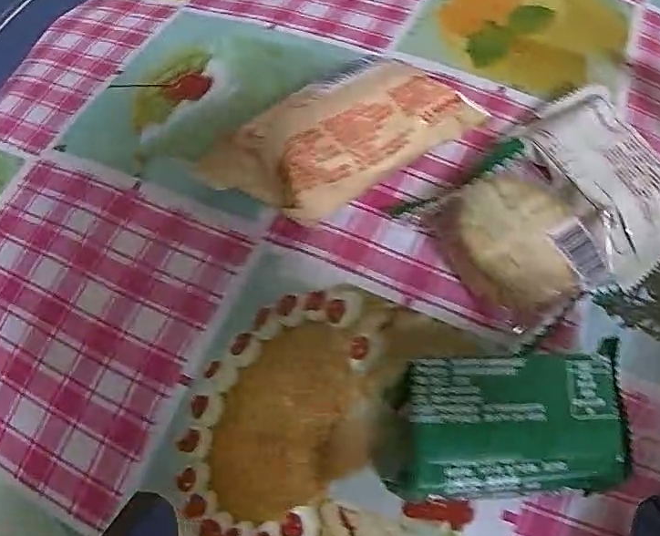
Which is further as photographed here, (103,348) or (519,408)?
(103,348)

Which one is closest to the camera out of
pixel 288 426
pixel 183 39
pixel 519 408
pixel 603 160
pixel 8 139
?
pixel 519 408

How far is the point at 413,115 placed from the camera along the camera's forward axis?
20.6 cm

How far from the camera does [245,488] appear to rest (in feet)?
0.56

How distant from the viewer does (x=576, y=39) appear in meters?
0.27

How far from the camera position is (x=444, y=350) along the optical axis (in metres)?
0.19

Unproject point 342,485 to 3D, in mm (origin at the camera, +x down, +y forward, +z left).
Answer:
(69, 170, -3)

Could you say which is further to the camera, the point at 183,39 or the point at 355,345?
the point at 183,39

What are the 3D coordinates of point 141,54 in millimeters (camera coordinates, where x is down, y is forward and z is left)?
(-116, 275, 103)

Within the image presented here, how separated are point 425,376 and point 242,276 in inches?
3.26

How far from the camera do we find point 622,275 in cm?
20.5

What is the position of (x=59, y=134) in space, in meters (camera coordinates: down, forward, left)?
(-0.069, 0.250, 0.134)

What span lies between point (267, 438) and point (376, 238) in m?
0.09

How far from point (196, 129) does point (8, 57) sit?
0.16 metres

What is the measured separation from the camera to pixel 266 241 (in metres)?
0.22

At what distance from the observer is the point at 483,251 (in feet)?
0.62

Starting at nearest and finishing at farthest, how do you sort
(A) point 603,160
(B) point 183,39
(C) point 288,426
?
(C) point 288,426 < (A) point 603,160 < (B) point 183,39

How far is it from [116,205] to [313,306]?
9.8cm

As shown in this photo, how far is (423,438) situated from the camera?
15.2 centimetres

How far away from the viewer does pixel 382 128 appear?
0.20 m

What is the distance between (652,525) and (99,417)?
174 mm

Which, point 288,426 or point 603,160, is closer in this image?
point 288,426
